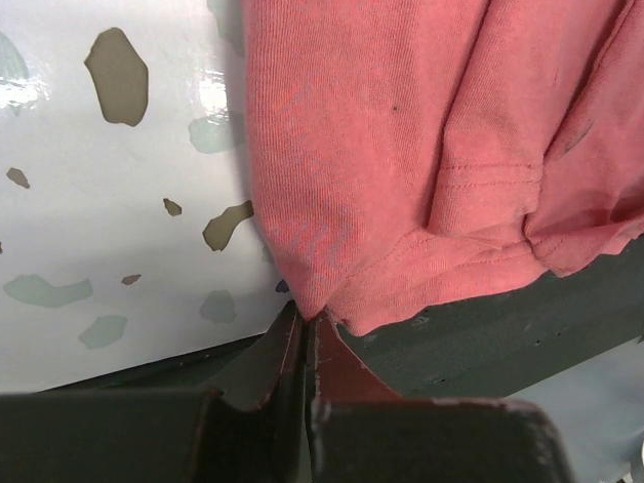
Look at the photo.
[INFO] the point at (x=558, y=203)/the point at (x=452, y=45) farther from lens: The point at (x=558, y=203).
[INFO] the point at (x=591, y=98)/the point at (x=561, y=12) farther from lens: The point at (x=591, y=98).
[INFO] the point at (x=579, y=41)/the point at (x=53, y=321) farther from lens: The point at (x=579, y=41).
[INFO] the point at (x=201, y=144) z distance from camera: 4.1 inches.
